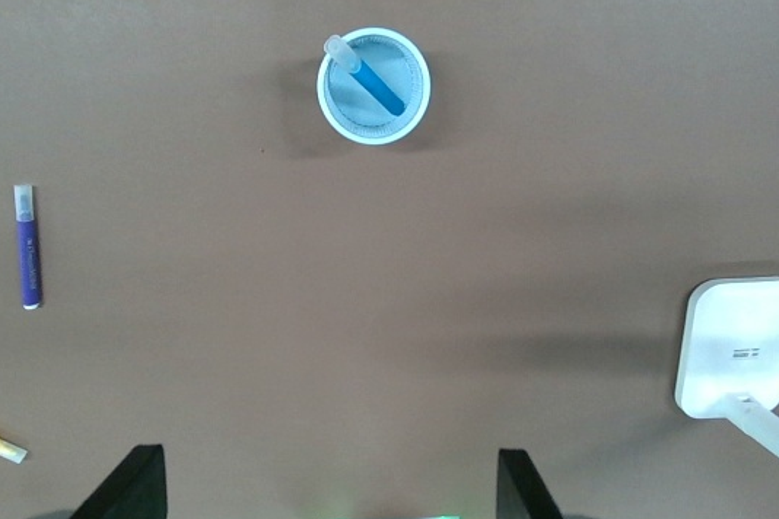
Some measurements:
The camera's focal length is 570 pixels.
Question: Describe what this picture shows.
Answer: A brownish-grey tabletop seen from above holds a round light-blue container with a marker in it, another marker lying to the left, and a white device at the right edge, with dark gripper fingers at the bottom.

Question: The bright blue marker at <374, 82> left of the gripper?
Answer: no

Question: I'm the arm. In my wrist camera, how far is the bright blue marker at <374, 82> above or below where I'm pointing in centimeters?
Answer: up 17.1 cm

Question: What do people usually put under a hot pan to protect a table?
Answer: A trivet or heatproof mat

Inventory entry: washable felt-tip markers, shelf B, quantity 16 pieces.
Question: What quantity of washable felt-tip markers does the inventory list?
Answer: The inventory lists 16 pieces.

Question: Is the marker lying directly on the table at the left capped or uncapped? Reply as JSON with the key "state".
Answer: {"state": "capped"}

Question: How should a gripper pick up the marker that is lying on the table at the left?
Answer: Close the fingers gently across the middle of its barrel, from its two long sides.

